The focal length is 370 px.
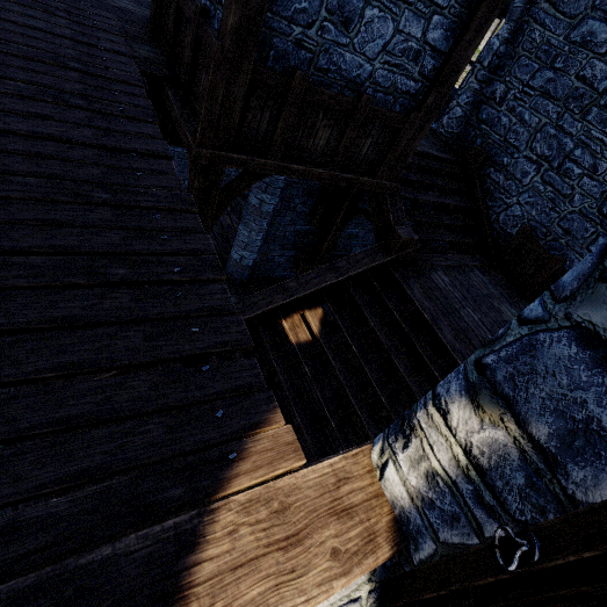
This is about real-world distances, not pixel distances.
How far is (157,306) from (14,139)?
6.15 feet

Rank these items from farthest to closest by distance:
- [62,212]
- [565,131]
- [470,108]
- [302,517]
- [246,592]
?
[470,108]
[565,131]
[62,212]
[302,517]
[246,592]

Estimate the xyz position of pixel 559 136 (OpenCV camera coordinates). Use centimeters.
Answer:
(499, -324, 696)

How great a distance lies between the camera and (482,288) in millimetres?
7084

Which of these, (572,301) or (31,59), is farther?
(31,59)

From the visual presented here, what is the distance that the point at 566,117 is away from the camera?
685 centimetres

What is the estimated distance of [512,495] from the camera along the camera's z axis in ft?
4.77

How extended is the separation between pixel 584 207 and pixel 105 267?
7938mm

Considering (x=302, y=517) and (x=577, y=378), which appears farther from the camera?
(x=302, y=517)

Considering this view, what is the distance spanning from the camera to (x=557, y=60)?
22.7ft

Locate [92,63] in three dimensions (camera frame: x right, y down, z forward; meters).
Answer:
(-2.34, -2.67, 4.34)

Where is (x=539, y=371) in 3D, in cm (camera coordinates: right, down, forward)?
(89, 26, 134)

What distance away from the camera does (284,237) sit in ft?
28.2

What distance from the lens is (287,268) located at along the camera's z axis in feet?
31.2

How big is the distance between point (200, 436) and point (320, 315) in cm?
408

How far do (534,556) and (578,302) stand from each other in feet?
2.88

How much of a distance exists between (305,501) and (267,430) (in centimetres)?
44

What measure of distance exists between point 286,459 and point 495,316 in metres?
5.78

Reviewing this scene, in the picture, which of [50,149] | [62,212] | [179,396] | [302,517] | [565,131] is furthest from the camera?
[565,131]

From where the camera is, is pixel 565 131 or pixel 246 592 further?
pixel 565 131

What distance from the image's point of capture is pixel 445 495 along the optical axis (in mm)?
1739

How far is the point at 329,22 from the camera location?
4.12m

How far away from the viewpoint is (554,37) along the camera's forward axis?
696 centimetres
